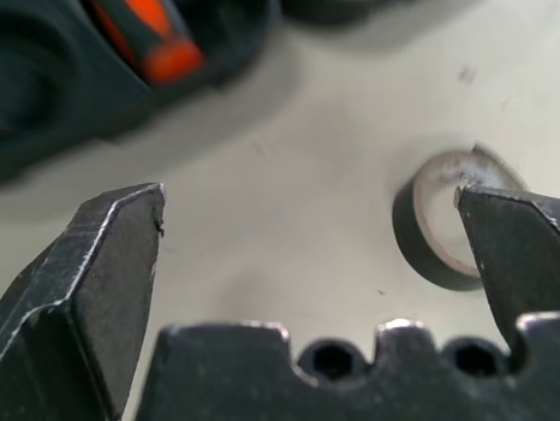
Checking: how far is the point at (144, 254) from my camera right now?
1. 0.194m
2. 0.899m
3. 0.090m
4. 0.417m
3. 0.090m
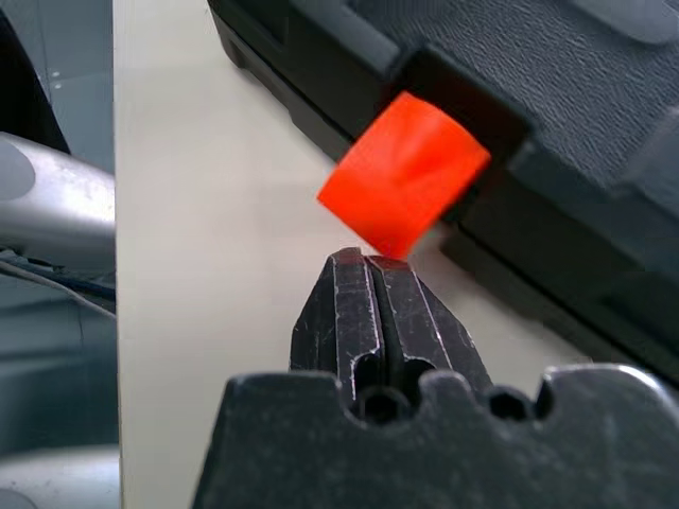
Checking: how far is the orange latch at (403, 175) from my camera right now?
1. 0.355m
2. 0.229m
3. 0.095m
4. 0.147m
3. 0.095m
